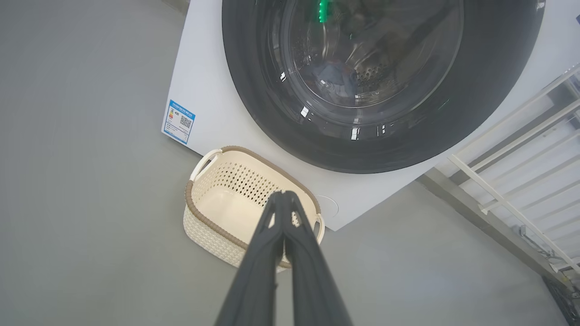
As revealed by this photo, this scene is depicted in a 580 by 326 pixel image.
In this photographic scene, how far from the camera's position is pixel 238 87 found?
1.352ft

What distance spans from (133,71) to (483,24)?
0.838 meters

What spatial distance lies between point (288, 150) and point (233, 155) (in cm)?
13.7

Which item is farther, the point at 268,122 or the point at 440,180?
the point at 440,180

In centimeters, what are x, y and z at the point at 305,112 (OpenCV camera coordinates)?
(3.1, -9.0, 44.0)

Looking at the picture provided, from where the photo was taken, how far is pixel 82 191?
40.9 cm

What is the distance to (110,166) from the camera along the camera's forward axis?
0.465 m

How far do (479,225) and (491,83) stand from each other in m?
1.542

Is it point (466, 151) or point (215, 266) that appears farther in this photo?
point (466, 151)

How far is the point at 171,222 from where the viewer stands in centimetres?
46.5

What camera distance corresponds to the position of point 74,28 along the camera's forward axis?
0.631m

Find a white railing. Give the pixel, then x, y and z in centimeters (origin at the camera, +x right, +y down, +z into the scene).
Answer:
(512, 145), at (128.8, -7.2, 122.8)

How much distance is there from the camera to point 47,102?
47.2 cm

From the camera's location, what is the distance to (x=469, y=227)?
4.443ft

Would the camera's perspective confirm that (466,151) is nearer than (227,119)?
No

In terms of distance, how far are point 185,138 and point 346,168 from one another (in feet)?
1.330

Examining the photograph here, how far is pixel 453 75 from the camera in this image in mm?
354

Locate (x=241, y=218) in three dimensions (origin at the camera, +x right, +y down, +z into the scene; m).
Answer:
(-0.122, 0.155, 0.556)
